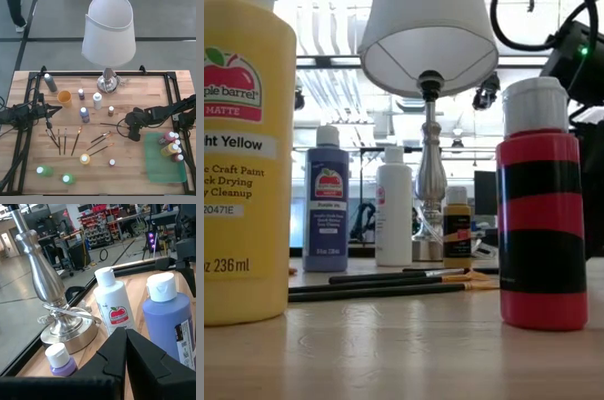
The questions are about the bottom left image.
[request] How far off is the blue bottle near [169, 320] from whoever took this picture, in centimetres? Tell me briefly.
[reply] From the viewpoint of this photo, the blue bottle near [169, 320] is 20.3 centimetres away.
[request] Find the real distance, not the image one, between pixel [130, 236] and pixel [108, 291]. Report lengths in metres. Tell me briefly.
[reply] The distance separating pixel [130, 236] and pixel [108, 291] is roughly 4.410 metres.
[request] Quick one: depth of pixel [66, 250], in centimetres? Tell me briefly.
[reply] The estimated depth of pixel [66, 250] from the camera is 369.6 centimetres.
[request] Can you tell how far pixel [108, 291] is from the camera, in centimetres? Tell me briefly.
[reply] The camera sees pixel [108, 291] at a depth of 29.3 centimetres.
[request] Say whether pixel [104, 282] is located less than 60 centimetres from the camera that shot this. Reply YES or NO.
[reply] YES.
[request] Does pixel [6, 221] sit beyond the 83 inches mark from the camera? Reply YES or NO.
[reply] YES.
